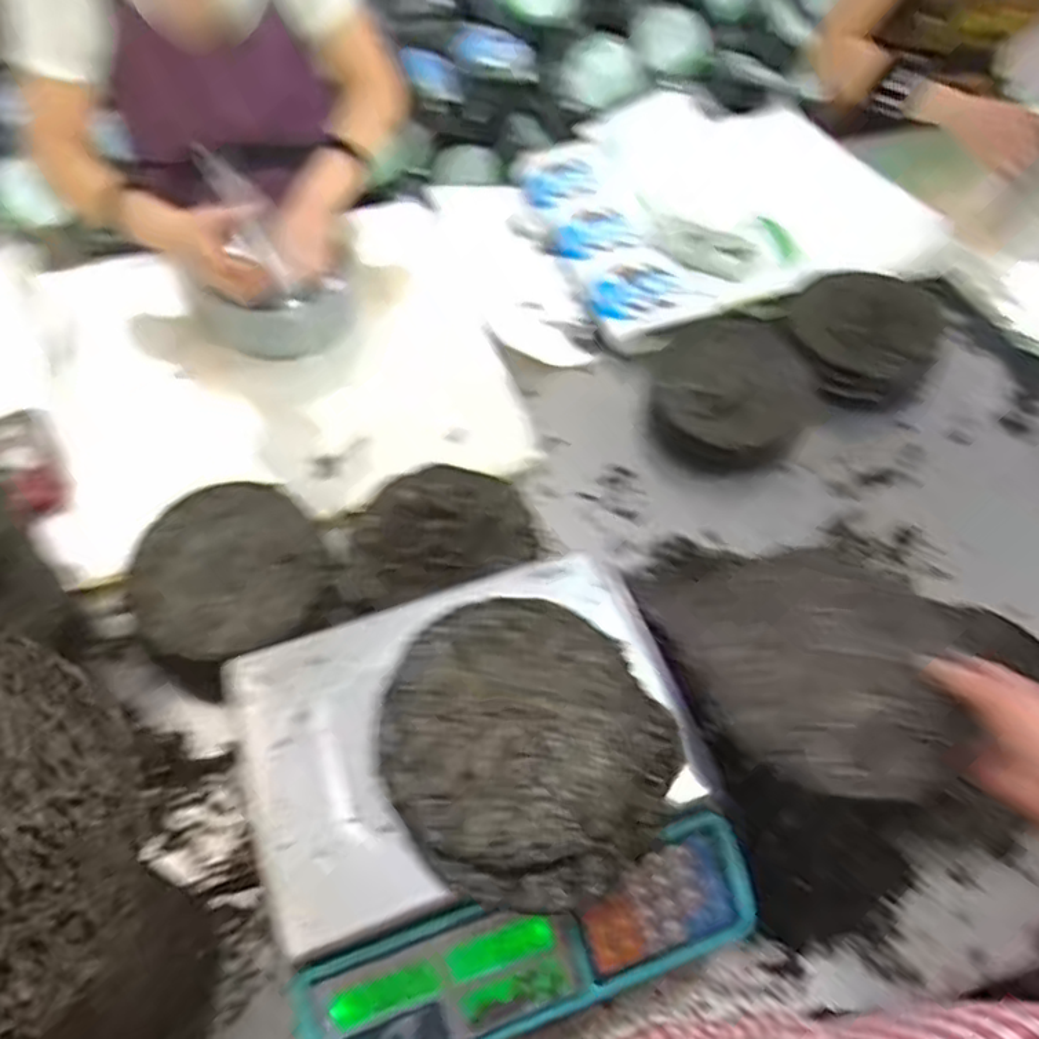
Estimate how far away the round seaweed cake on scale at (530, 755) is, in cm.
57.6
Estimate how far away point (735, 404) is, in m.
0.94
